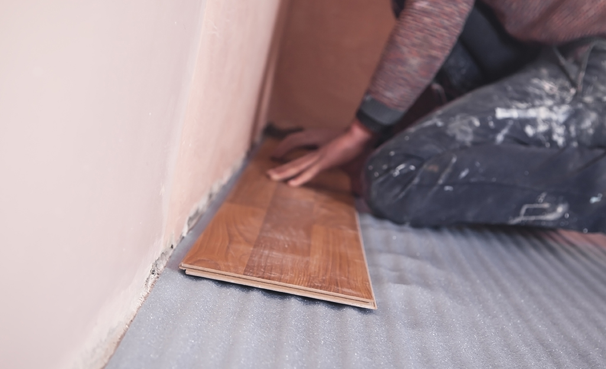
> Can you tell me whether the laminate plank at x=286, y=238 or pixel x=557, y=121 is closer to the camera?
laminate plank at x=286, y=238
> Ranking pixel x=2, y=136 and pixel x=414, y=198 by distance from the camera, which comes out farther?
pixel x=414, y=198
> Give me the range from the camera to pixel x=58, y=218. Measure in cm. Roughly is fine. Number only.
44
